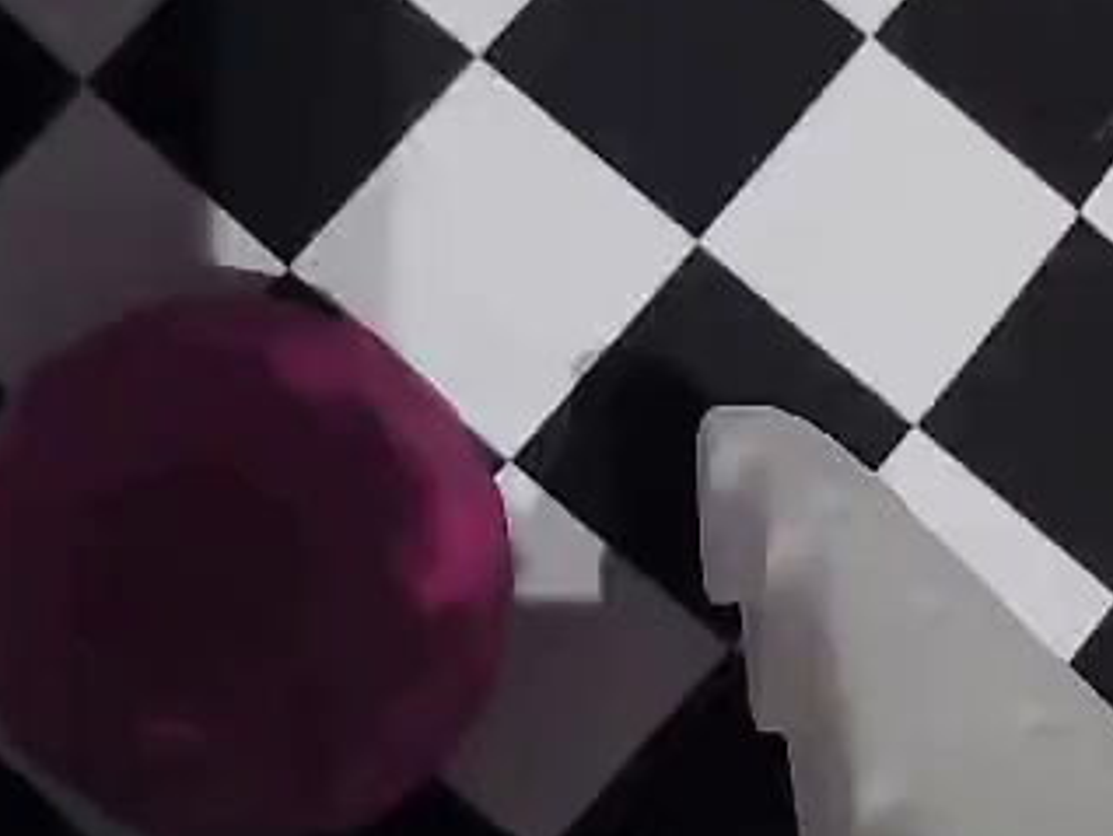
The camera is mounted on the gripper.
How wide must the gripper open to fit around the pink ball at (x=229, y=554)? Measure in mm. 32 mm.
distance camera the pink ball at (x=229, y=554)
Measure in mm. 100 mm.
